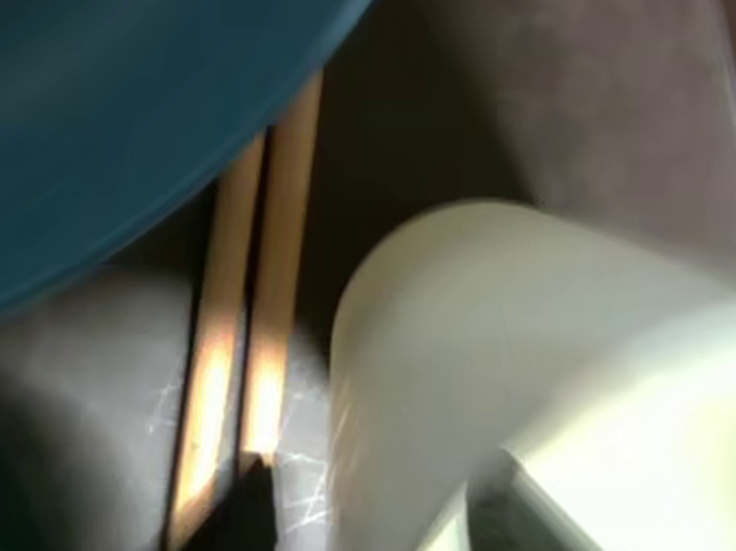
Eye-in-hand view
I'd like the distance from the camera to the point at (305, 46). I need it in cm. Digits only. 8.2
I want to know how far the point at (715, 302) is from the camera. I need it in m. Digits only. 0.169
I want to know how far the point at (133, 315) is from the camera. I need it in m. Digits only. 0.130
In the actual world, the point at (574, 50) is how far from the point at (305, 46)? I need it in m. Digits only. 0.083
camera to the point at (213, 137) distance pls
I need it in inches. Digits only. 3.3
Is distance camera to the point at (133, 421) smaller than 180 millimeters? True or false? true
